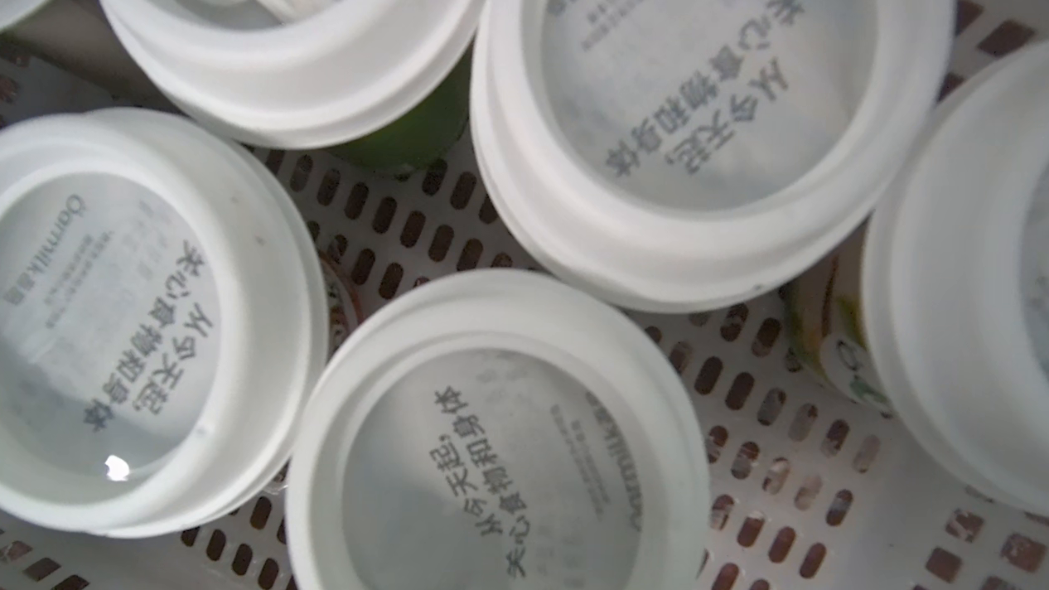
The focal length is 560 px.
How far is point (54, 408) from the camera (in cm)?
10.4
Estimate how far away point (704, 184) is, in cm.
8.7
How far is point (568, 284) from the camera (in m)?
0.096
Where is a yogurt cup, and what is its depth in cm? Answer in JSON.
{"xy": [715, 44], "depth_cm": 8.9}
